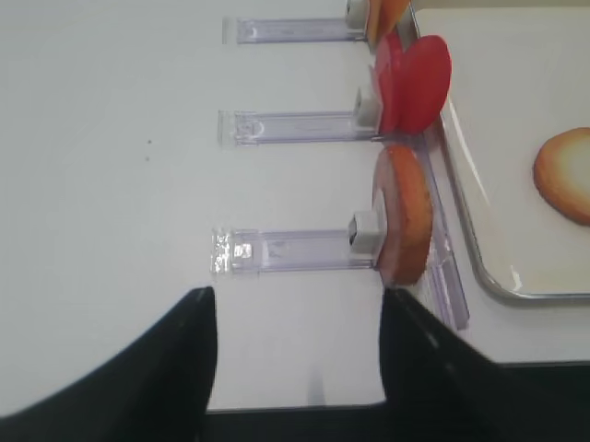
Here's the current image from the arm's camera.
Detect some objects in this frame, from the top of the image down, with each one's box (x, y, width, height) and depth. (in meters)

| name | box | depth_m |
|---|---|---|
| white tray | [414, 0, 176, 299] | 0.456 |
| clear plastic rail | [222, 17, 143, 27] | 0.490 |
| red round slice | [375, 31, 28, 103] | 0.371 |
| red round slice | [398, 36, 54, 98] | 0.361 |
| clear plastic rail | [218, 111, 182, 35] | 0.420 |
| brown round patty | [534, 128, 56, 98] | 0.381 |
| clear plastic rail | [412, 134, 57, 196] | 0.338 |
| clear plastic rail | [211, 229, 161, 44] | 0.353 |

